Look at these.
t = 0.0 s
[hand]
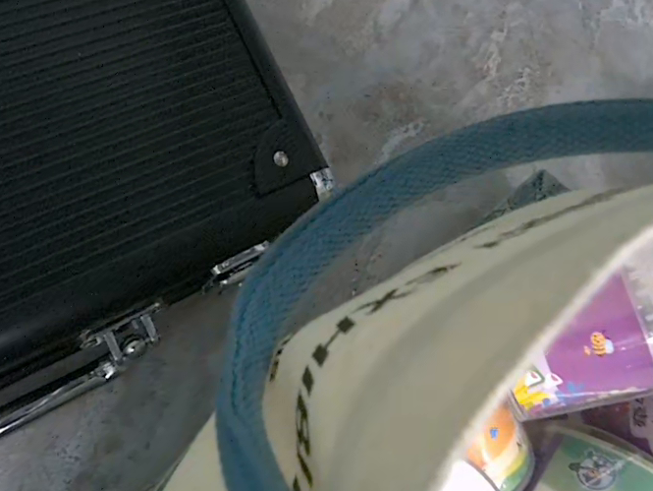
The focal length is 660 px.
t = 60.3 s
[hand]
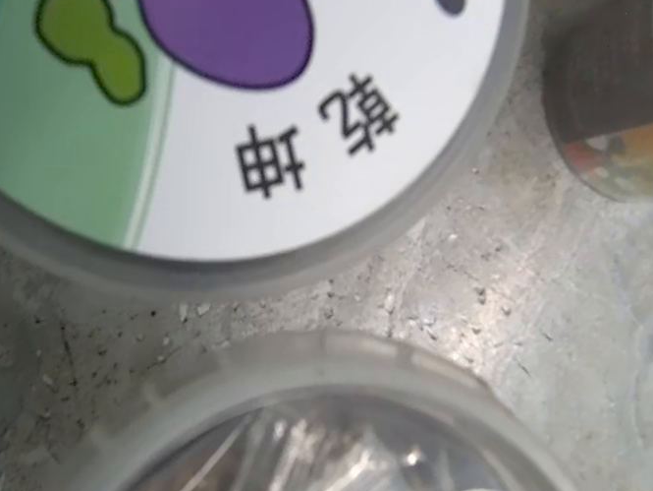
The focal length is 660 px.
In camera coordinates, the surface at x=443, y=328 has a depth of 0.170 m.
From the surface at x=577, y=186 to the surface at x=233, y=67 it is 0.123 m.
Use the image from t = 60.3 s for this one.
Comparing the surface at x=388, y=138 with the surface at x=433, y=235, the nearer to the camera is the surface at x=388, y=138.
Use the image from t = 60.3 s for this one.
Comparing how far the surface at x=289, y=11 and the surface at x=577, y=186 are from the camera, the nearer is the surface at x=289, y=11.
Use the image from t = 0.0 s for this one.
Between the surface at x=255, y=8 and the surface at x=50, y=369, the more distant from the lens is the surface at x=255, y=8.
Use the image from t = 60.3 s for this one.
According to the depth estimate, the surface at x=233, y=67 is 0.087 m from the camera.
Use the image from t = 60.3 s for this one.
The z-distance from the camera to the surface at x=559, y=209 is 0.178 m.
